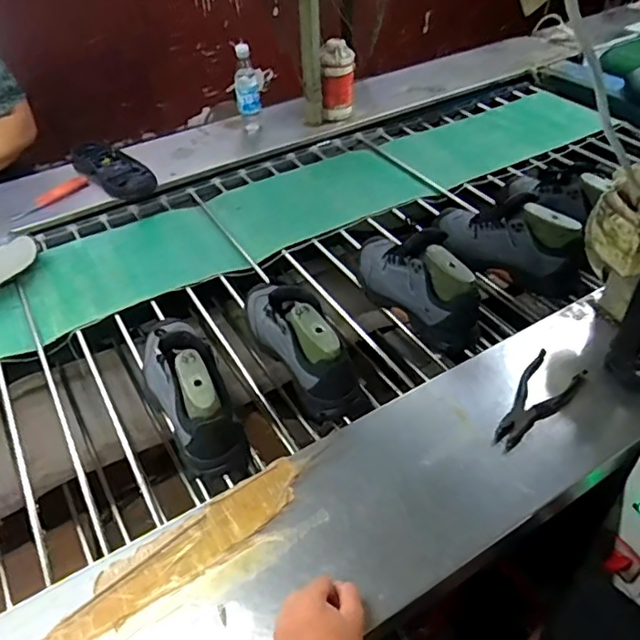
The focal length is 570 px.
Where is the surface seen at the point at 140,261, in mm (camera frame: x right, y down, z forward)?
(-384, -126, 1221)

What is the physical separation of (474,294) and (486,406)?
0.613ft

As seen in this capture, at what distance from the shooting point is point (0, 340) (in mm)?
1068

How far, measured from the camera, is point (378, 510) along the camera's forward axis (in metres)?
0.72

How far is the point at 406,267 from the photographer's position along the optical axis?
3.284 ft

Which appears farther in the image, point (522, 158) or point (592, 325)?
point (522, 158)

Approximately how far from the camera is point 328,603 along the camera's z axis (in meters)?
0.59

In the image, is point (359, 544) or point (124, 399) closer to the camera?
point (359, 544)

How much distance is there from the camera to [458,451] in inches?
30.67

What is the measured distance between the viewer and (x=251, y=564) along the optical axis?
26.56 inches

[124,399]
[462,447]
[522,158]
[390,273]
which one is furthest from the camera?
[522,158]

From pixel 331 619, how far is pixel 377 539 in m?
0.14

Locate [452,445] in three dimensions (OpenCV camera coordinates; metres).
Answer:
(0.183, 0.173, 0.789)

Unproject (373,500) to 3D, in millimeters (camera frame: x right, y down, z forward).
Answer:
(68, 230, 726)

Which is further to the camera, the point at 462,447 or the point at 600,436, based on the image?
the point at 600,436

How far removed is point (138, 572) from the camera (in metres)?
0.68

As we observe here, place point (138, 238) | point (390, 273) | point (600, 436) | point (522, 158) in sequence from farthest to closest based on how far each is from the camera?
point (522, 158)
point (138, 238)
point (390, 273)
point (600, 436)

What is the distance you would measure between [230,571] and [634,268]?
685 millimetres

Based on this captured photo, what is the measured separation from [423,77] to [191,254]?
3.481 feet

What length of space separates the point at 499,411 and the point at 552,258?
34.9 cm

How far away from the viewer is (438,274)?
0.94 m

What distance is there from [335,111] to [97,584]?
1350mm

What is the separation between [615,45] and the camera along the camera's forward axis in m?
2.12
